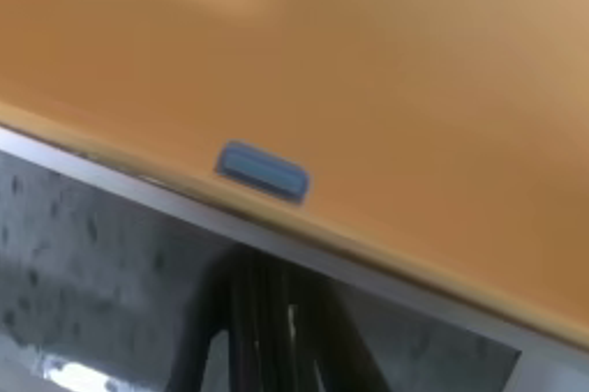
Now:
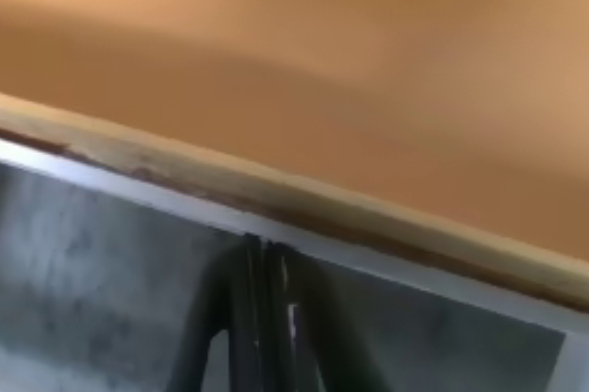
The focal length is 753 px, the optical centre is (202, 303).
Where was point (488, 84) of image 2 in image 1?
out of view
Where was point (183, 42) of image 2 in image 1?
out of view
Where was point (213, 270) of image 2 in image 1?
on the gripper
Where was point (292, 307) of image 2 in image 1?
on the gripper
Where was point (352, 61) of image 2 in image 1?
out of view
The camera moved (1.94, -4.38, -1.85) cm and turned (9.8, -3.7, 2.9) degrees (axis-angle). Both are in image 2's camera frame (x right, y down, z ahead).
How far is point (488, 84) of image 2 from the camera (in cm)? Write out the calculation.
In image 1: out of view, so can't triangulate
Depth: about 15.4 cm
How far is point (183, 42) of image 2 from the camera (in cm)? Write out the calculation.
In image 1: out of view, so can't triangulate
Depth: about 15.9 cm
